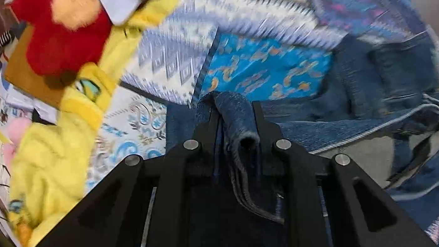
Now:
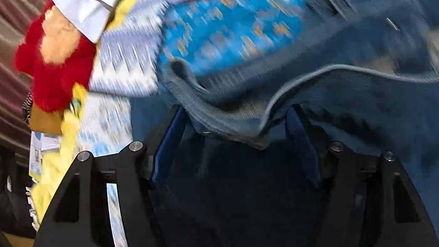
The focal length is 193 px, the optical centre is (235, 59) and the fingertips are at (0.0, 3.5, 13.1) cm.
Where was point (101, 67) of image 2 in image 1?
[138, 62]
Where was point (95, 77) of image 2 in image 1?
[129, 70]
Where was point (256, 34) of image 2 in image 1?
[285, 83]
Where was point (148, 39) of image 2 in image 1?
[195, 54]
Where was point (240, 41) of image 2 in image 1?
[272, 86]
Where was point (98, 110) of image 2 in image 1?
[129, 106]
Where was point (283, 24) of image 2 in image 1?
[306, 82]
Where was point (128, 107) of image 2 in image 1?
[163, 114]
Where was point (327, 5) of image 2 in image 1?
[342, 82]
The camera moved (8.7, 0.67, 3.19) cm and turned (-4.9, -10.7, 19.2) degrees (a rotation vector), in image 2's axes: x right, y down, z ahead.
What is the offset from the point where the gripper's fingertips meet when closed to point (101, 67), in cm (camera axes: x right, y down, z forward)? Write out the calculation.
Same point in image 1: (138, 62)
Lens distortion: too large to triangulate
Depth by eye ~ 18.2 cm
Right of the camera ~ -15.4 cm
Down from the camera ~ 0.9 cm
Offset = (right, down, depth) - fingertips = (-15.4, 0.9, 18.2) - (0.0, 3.5, 13.1) = (-15.4, -2.6, 5.1) cm
Would closing now pinch that exact spot? no
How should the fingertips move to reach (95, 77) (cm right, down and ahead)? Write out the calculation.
Same point in image 1: (129, 70)
Lens distortion: too large to triangulate
Depth by eye ~ 17.5 cm
Right of the camera ~ -15.8 cm
Down from the camera ~ 2.1 cm
Offset = (right, down, depth) - fingertips = (-15.8, 2.1, 17.5) - (0.0, 3.5, 13.1) = (-15.8, -1.4, 4.4) cm
Would closing now pinch that exact spot? no
